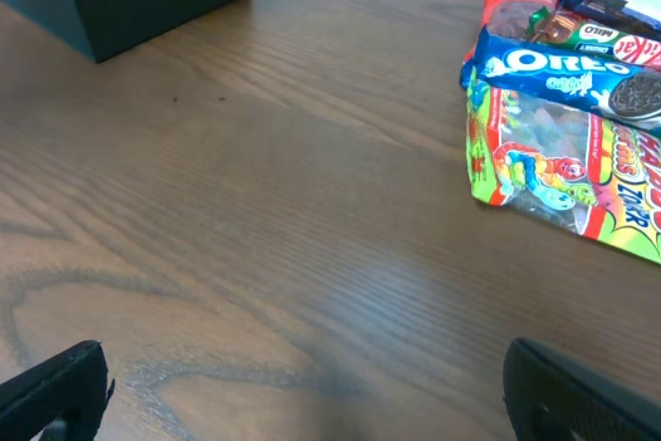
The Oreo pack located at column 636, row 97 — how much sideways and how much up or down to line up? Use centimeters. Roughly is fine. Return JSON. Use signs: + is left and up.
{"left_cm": -25, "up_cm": 3}
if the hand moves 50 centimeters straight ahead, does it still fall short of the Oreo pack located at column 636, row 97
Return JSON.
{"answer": false}
